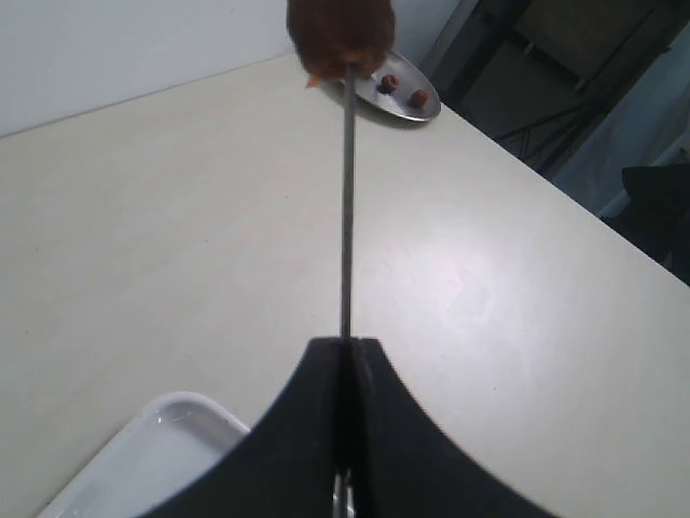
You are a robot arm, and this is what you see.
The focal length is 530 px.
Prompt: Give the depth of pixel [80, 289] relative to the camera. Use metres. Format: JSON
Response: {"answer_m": 0.36}

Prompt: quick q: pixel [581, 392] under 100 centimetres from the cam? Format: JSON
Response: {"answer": true}

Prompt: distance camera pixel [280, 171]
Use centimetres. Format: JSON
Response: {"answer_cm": 54}

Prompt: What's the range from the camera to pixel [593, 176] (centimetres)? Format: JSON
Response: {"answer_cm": 255}

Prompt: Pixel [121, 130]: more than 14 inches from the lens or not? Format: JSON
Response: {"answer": true}

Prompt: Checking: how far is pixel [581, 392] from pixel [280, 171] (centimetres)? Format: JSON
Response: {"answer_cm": 37}

